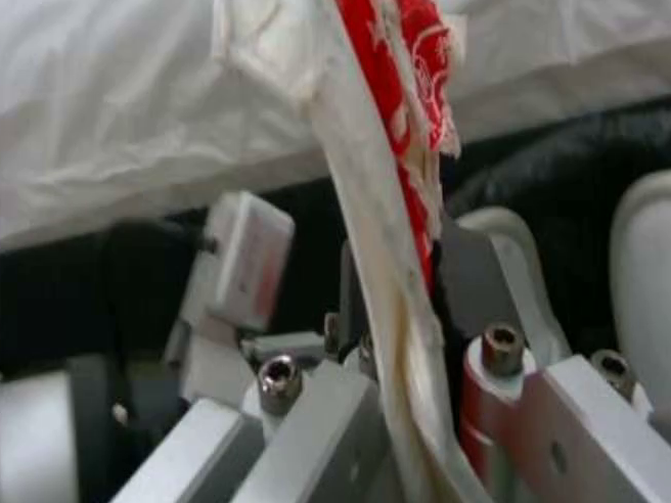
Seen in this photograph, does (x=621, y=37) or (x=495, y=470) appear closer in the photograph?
(x=495, y=470)

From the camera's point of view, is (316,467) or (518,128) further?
(518,128)

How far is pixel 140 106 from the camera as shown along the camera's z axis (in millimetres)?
457

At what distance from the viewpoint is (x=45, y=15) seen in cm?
47.0

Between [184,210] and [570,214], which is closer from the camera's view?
[570,214]

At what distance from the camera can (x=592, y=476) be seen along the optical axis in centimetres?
6.9

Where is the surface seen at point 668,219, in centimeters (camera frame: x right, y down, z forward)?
(13.7, -1.0, 19.5)

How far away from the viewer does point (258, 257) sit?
0.210 meters

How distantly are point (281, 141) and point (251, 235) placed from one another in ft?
0.781

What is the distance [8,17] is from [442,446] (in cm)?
55.6

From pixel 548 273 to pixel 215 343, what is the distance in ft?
0.544

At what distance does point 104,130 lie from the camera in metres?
0.477

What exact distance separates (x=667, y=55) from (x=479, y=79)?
12.9 centimetres

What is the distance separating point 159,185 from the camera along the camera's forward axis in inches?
19.36

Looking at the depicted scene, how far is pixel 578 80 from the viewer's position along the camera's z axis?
0.356 meters

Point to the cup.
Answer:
[371, 61]

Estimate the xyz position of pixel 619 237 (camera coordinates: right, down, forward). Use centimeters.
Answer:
(13.1, -0.5, 22.0)

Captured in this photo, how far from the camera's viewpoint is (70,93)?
47.4 cm
